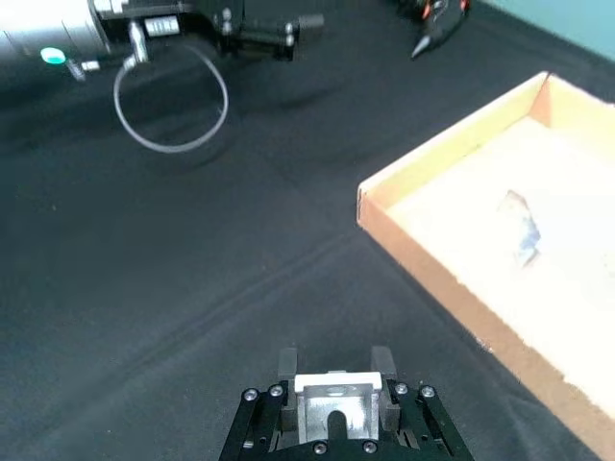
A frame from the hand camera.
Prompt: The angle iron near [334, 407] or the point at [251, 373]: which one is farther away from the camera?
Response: the point at [251, 373]

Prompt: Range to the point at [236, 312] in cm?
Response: 24.5 cm

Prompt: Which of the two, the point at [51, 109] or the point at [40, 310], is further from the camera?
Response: the point at [51, 109]

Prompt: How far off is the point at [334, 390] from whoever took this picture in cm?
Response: 14.3 cm

